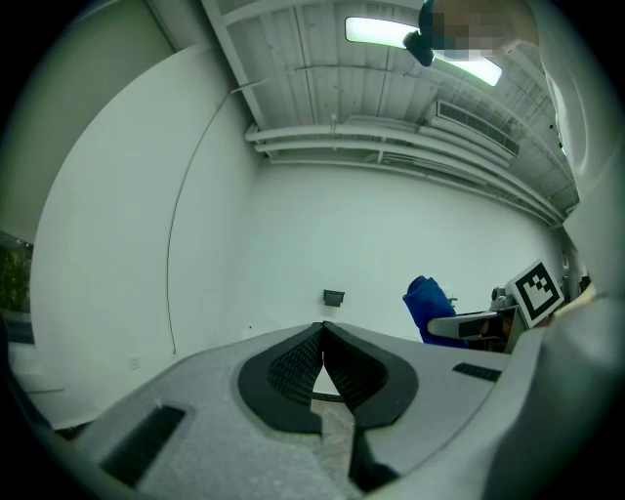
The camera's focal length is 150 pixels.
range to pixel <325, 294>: 121 centimeters
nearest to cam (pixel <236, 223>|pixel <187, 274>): pixel <187, 274>
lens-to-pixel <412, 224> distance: 137 centimeters
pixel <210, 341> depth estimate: 114 centimeters
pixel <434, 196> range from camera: 142 centimeters
